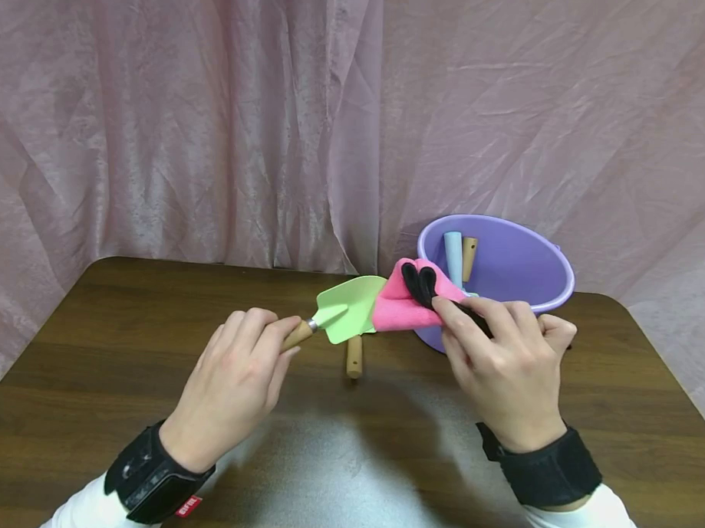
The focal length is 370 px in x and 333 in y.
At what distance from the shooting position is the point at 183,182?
560 mm

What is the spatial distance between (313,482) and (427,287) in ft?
0.976

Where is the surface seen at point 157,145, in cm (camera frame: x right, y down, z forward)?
(-26.7, -18.0, 49.0)

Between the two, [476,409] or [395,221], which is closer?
[476,409]

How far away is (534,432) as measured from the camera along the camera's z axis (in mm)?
314

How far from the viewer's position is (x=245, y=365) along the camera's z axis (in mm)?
305

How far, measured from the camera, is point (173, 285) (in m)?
0.645

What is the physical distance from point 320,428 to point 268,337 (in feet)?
0.774

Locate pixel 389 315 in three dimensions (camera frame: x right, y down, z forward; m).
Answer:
(0.037, 0.059, 0.382)

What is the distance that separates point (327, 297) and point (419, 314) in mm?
96

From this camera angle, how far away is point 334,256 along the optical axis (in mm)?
681

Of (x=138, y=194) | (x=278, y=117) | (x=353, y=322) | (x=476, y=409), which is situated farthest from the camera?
(x=138, y=194)

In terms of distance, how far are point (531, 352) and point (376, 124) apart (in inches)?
13.24

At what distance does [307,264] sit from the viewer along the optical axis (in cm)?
69.4

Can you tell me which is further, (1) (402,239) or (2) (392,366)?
(1) (402,239)

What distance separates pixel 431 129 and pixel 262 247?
1.140 feet

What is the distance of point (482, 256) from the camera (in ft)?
2.033

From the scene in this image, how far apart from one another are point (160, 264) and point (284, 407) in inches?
15.03

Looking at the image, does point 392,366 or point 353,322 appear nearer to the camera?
point 353,322

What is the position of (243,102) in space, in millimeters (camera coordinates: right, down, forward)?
(-134, -217, 443)

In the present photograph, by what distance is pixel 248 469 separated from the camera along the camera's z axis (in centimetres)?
44.0

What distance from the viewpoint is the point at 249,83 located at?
42.7 cm

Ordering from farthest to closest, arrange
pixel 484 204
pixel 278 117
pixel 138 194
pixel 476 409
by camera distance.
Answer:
pixel 484 204
pixel 138 194
pixel 278 117
pixel 476 409
